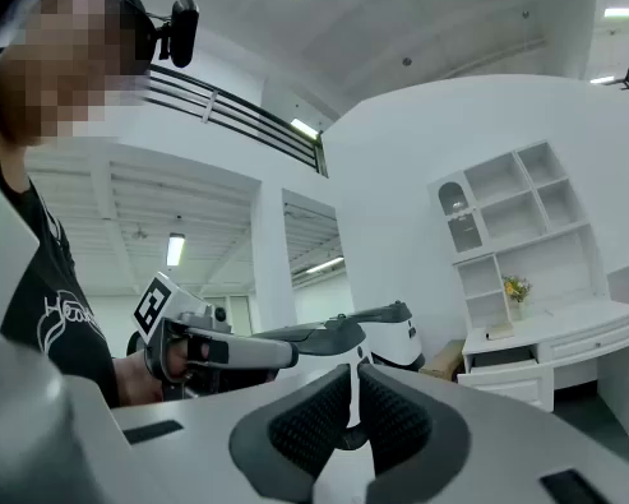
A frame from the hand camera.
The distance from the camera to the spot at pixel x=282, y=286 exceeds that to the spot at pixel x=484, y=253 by 0.65 metres.
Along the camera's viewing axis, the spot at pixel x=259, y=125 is 2.53 metres out.
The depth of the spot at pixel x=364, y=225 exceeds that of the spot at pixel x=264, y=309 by 0.53 metres.
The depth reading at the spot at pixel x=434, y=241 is 1.50 metres.
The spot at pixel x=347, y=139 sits 2.54 metres from the camera.
